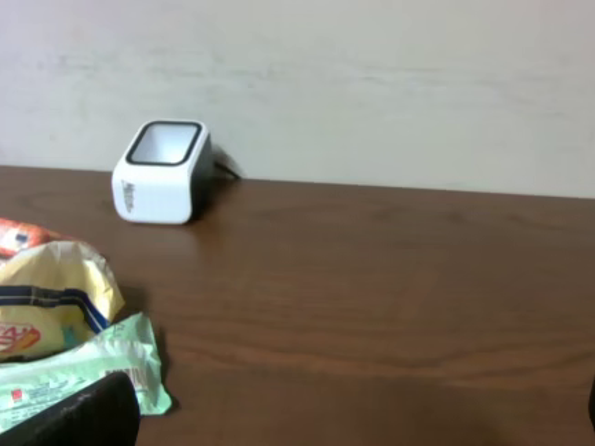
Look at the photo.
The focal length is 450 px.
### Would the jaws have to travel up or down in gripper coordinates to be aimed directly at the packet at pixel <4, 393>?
Down.

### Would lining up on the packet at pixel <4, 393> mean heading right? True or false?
False.

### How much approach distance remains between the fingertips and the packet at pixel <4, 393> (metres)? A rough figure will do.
0.12 metres.

